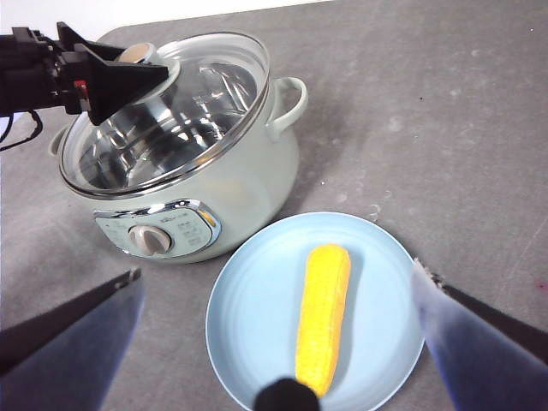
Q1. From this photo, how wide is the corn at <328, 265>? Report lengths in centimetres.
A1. About 3.4 cm across.

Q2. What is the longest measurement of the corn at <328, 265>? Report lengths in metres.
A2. around 0.123 m

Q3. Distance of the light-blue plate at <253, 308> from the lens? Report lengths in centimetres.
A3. The camera is 38.0 cm from the light-blue plate at <253, 308>.

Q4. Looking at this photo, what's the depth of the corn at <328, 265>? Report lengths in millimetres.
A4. About 347 mm.

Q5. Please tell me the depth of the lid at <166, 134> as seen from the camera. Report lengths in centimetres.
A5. Its depth is about 50.7 cm.

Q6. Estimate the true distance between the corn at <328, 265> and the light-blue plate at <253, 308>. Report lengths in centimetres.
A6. roughly 9.1 cm

